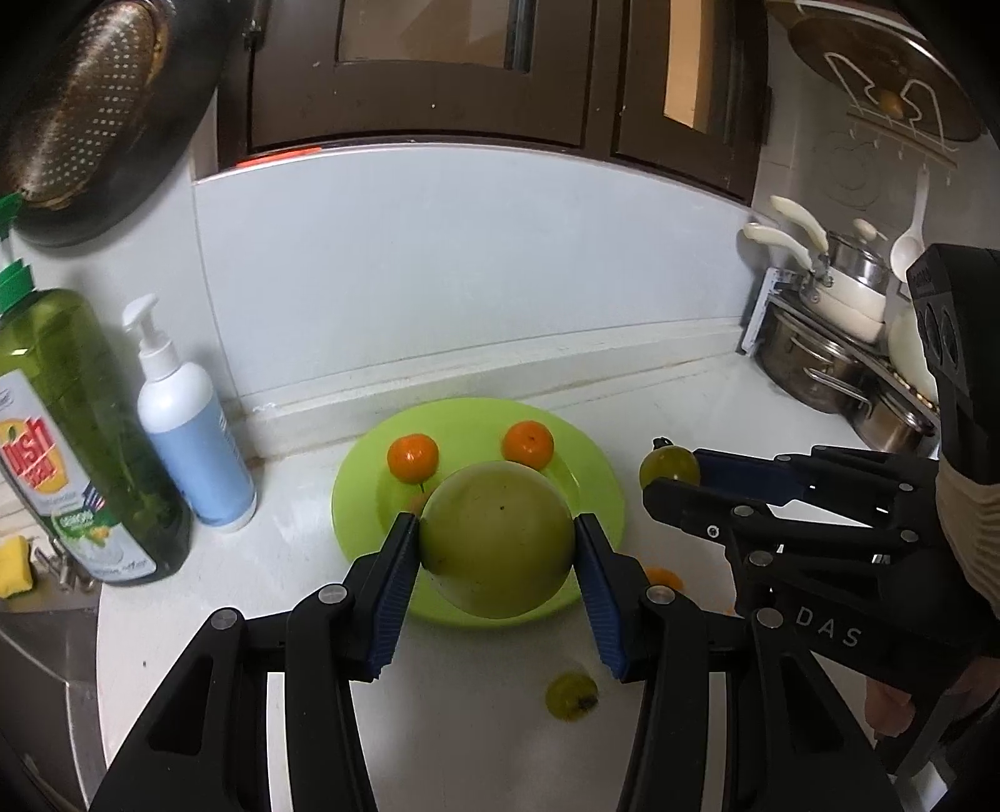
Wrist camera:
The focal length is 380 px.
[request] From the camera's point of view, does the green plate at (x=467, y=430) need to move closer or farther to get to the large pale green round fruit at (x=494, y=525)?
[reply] closer
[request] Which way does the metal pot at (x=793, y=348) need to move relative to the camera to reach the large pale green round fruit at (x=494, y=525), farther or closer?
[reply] closer
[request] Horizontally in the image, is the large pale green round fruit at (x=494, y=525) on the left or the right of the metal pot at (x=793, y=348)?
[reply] left
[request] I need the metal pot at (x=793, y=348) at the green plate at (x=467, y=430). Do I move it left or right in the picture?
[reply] left
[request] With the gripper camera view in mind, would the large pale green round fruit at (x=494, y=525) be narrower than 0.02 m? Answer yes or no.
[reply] no
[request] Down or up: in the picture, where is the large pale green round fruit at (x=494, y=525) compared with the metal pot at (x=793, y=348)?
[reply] down
